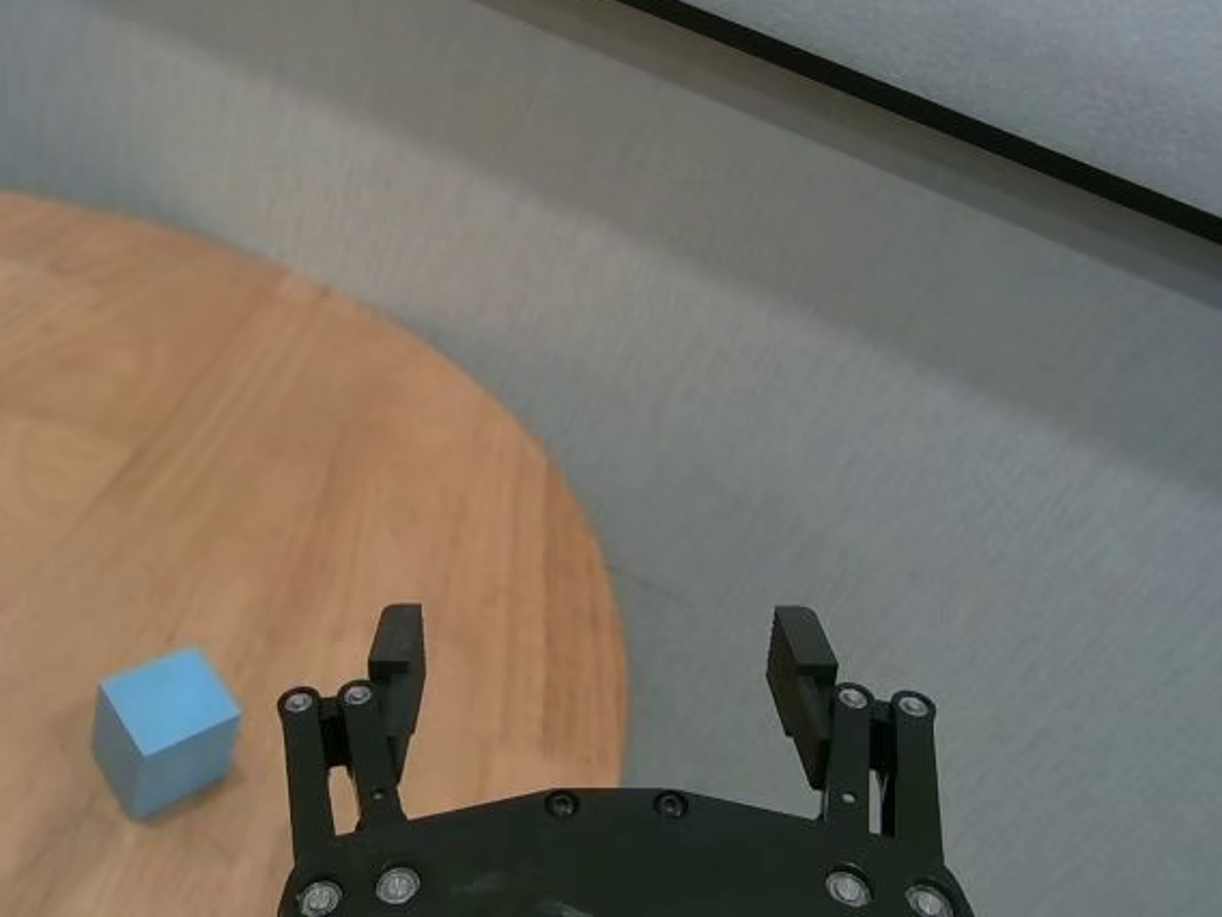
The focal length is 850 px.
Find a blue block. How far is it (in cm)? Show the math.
Position in the image: (166, 717)
Edges: (97, 762), (230, 695)
Span in pixels = sqrt((230 - 97)^2 + (762 - 695)^2) = 149 px
Actual span: about 4.3 cm
Depth = focal length * actual span / span in pixels = 850 * 4.3 / 149 = 24.5 cm
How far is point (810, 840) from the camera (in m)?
0.104
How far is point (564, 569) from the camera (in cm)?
41.3
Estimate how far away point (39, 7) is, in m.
0.569
